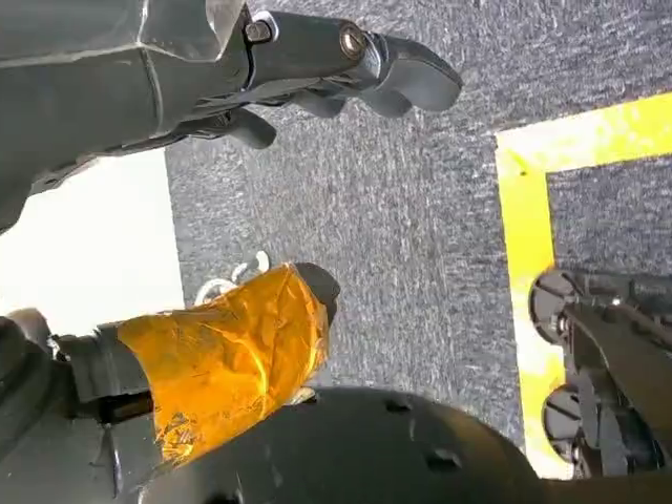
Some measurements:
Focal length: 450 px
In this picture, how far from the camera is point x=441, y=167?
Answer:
The range from the camera to point x=441, y=167 is 68.9 cm.
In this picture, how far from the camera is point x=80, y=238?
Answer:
The range from the camera to point x=80, y=238 is 122.4 cm.
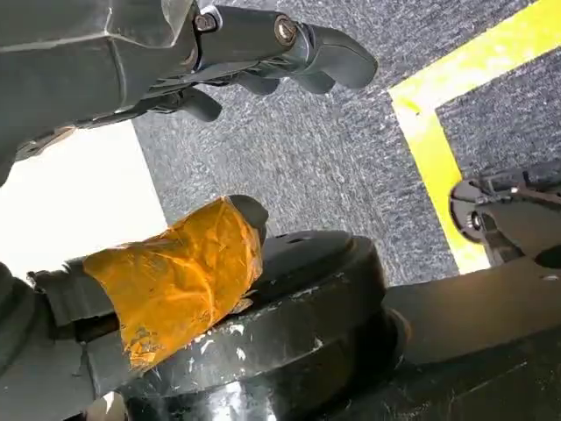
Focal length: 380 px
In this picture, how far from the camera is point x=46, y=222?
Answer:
The range from the camera to point x=46, y=222 is 121.2 cm.
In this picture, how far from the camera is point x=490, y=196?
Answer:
The range from the camera to point x=490, y=196 is 56.3 cm.
